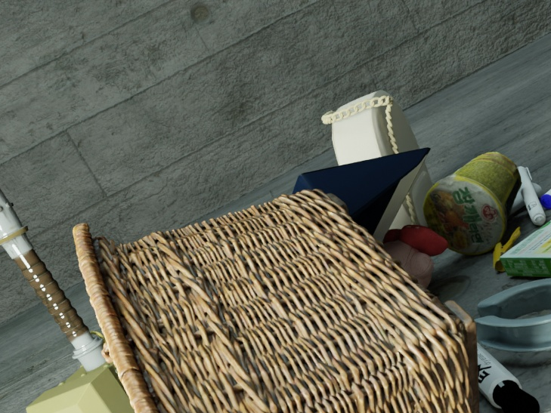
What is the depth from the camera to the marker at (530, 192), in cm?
83.8
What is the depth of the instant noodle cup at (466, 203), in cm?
81.4
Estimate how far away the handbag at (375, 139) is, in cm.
97.9
